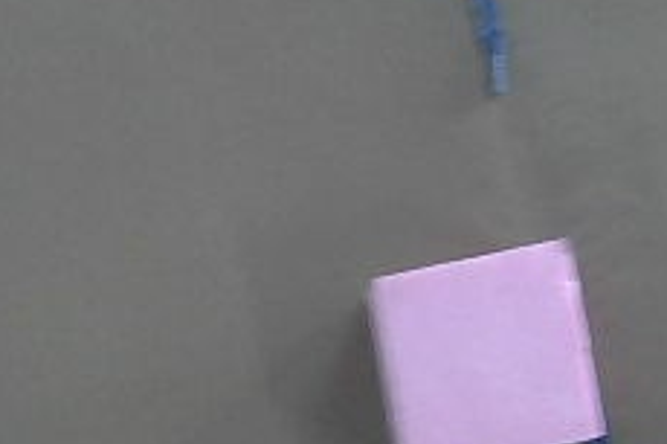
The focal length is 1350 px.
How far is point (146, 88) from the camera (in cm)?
46.5
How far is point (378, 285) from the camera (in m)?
0.398
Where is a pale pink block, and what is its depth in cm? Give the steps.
Position in the image: (479, 340)
Opposite edges: (383, 379), (587, 337)
Size in pixels = √((587 - 383)² + (379 - 337)²) = 208 px
Physical size ≈ 6.1 cm
Depth = focal length × physical size / size in pixels = 1350 × 6.1 / 208 = 39.6 cm
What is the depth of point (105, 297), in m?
0.459
